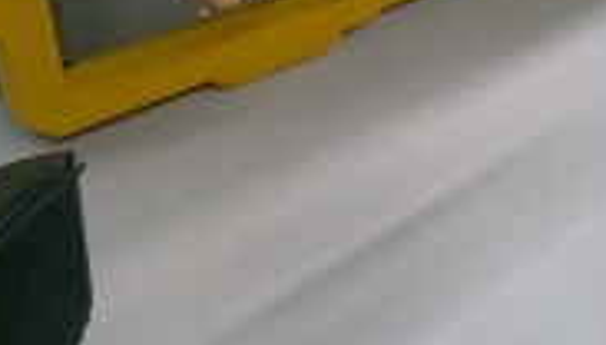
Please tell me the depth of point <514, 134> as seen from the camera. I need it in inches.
10.9in
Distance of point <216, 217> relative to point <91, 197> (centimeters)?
4.2cm
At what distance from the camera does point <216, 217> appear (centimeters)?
23.9cm
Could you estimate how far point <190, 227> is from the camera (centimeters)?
23.5cm
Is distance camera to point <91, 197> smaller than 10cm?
no
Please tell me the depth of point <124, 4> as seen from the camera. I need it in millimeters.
246mm
